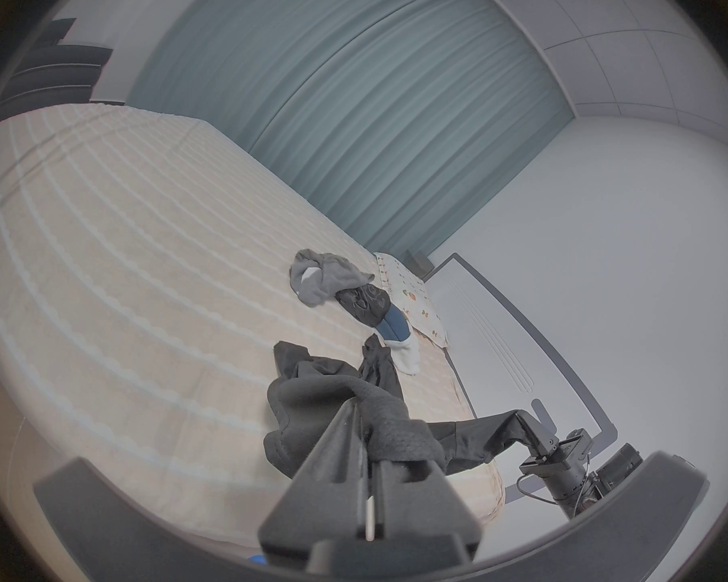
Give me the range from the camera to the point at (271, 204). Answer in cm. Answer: 80 centimetres
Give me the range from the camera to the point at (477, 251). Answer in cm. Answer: 138 centimetres
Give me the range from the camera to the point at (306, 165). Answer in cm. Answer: 140 centimetres
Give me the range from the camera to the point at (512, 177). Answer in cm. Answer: 148 centimetres
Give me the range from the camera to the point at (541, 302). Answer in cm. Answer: 80 centimetres
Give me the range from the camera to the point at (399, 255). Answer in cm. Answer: 186 centimetres
